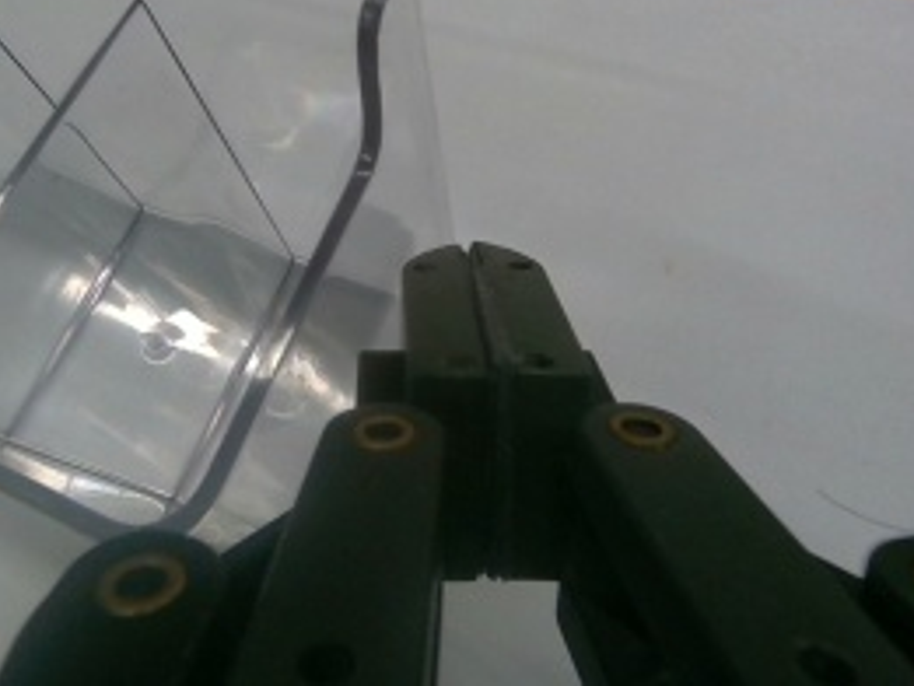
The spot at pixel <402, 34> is 0.0 inches above the table.
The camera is 5.8 inches above the table.
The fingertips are 1.7 inches off the table.
